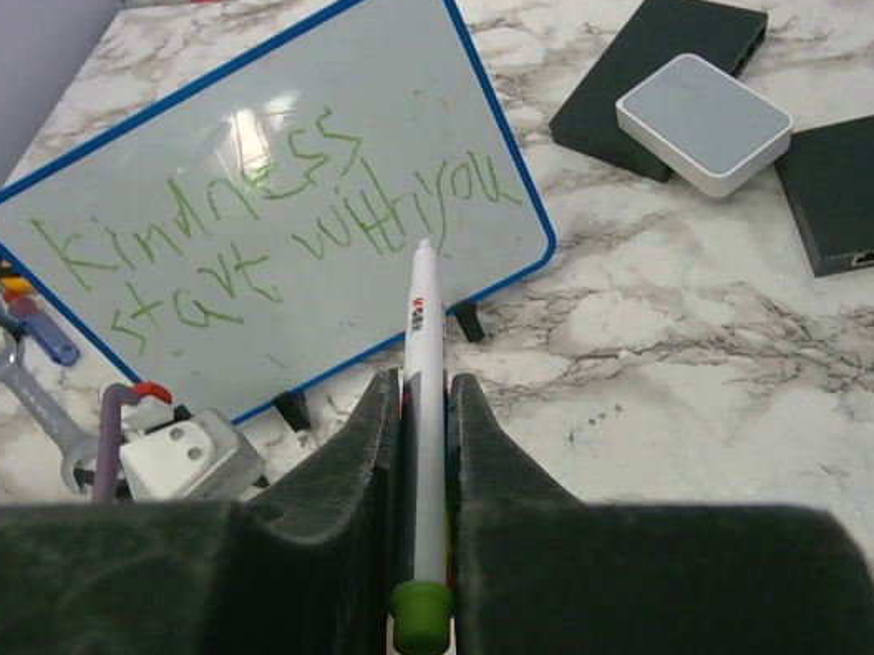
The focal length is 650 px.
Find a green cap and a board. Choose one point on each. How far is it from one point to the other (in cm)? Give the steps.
Green cap: pixel (420, 606), depth: about 8.7 cm
Board: pixel (226, 241), depth: about 39.9 cm
Difference across the image: about 16.0 cm
Depth difference = 39.9 - 8.7 = 31.2 cm
Distance = sqrt(difference across the image^2 + depth difference^2) = sqrt(16.0^2 + 31.2^2) = 35.1 cm
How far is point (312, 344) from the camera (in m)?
0.450
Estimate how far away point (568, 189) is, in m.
0.503
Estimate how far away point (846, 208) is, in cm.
40.3
